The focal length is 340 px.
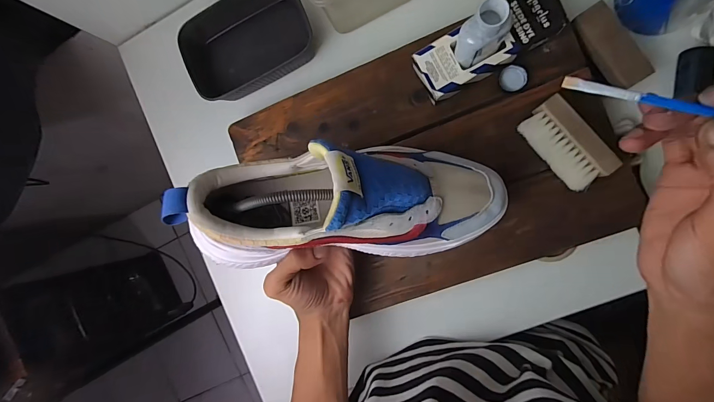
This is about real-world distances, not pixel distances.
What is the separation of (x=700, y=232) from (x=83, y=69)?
47.40 inches

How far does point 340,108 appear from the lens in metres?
0.41

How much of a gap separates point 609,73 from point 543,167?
12.0cm

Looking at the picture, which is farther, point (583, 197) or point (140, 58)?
point (140, 58)

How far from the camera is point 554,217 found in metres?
0.37

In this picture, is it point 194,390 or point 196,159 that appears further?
point 194,390

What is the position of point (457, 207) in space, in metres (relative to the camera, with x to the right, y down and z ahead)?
(0.092, 0.006, 0.307)

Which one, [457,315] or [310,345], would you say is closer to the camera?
[310,345]

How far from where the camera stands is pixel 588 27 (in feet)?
1.19

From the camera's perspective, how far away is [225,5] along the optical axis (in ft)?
1.39

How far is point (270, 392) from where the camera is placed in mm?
497

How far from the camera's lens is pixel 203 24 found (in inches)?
17.00

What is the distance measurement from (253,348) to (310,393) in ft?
0.56

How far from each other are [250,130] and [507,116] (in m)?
0.31

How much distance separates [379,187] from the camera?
0.25 meters

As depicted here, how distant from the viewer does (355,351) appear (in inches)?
18.29

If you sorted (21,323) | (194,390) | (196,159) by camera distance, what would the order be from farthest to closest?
(194,390) → (21,323) → (196,159)

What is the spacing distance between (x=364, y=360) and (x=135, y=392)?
1.46m

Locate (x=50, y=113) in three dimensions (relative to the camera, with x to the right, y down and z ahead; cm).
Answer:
(-76.9, -21.8, 84.1)

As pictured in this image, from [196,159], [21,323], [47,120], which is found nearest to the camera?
[196,159]

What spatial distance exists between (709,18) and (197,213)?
0.57 m

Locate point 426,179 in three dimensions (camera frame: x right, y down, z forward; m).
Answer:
(0.061, -0.018, 0.295)

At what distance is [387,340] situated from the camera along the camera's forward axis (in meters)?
0.47
